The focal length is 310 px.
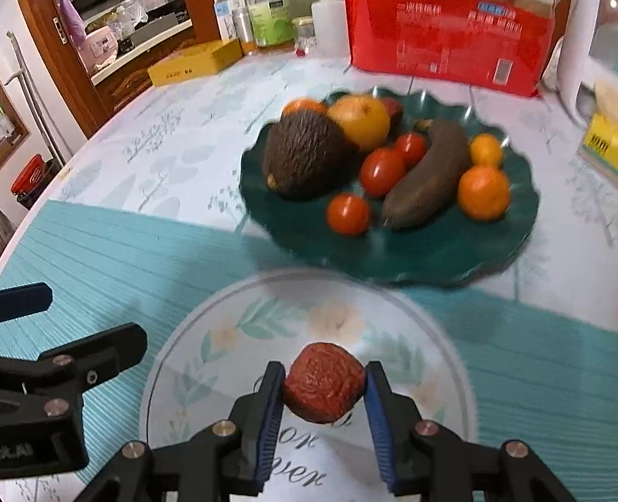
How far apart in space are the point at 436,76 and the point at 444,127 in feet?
0.658

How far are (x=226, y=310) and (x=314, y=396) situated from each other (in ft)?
0.356

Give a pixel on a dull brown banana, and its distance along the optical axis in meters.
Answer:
[427, 176], 0.191 meters

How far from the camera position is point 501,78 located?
322 millimetres

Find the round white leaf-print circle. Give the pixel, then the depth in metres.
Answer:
(232, 346), 0.179 metres

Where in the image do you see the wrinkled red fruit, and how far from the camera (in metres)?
(325,389), 0.103 metres

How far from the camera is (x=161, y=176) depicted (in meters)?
0.304

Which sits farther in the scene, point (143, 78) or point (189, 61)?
point (143, 78)

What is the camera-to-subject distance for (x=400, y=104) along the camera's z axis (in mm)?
272

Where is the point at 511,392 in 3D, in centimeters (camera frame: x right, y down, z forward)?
(11.7, 7.8, 13.5)

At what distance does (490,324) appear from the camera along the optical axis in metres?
0.161

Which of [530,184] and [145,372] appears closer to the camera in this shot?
[145,372]

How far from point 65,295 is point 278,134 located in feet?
0.821

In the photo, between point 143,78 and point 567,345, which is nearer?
point 567,345

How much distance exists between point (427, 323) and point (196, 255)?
172 millimetres

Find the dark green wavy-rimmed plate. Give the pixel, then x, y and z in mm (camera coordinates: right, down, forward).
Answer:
(473, 261), at (97, 4, 163)

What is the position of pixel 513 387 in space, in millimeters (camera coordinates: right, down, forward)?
(119, 76, 136)

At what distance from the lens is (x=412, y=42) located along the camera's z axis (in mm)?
322

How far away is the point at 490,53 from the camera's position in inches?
11.60

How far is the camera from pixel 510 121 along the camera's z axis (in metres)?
0.293

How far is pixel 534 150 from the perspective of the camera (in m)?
0.257
